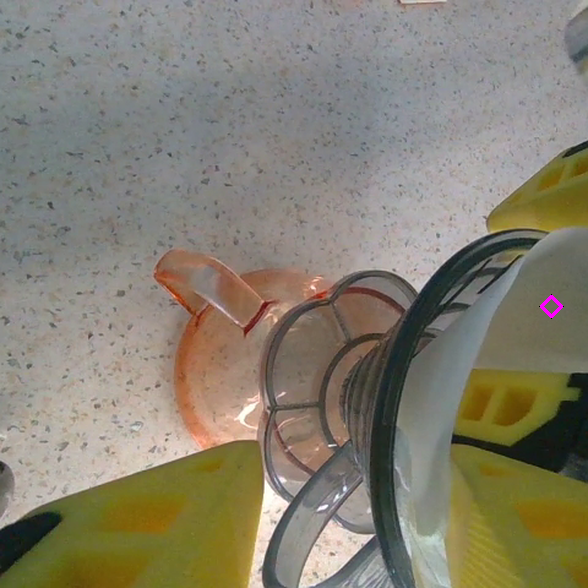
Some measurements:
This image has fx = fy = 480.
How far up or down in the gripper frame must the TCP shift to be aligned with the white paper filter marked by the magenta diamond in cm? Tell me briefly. Just 0.8 cm up.
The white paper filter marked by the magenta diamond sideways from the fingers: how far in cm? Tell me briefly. Close to 5.7 cm right.
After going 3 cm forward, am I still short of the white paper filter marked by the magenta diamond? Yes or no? yes
